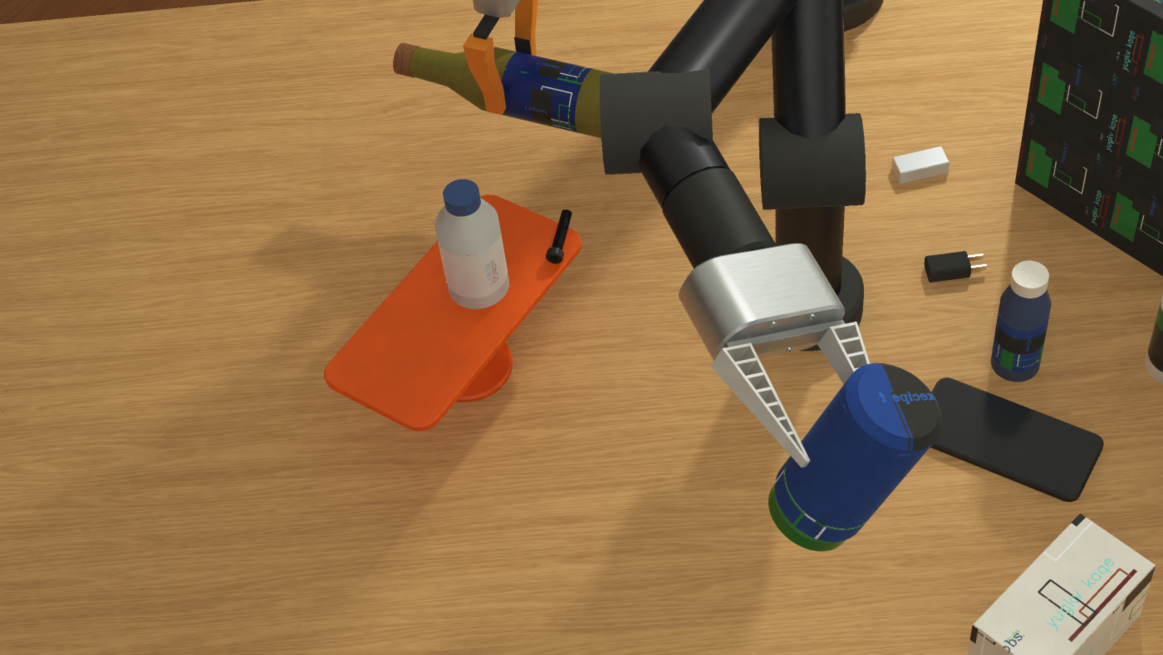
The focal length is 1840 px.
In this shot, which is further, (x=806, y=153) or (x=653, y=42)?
(x=653, y=42)

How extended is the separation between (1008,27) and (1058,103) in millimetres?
273

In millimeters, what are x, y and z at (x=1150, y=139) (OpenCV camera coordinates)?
(485, -161, 1567)

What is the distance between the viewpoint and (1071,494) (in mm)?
1517

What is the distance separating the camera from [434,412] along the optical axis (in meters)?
1.519

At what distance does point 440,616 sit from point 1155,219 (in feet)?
2.348

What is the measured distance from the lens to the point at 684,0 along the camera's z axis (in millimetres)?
1943

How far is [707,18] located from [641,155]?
0.405 feet

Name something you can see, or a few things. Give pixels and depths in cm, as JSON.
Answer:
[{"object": "charger", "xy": [951, 266], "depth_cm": 166.8}, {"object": "phone", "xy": [1014, 440], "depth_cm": 155.4}]

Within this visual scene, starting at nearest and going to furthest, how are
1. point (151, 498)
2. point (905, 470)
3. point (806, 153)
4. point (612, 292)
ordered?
point (905, 470)
point (806, 153)
point (151, 498)
point (612, 292)

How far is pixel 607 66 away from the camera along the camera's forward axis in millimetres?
1889

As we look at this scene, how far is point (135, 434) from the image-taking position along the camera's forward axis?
164.3cm

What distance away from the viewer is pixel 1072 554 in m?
1.402

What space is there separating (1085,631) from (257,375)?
2.493 feet

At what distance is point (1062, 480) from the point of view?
5.005 feet

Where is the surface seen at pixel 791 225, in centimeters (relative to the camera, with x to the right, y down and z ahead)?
(17.7, -8.6, 154.5)

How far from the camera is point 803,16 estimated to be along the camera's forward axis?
1.457 meters
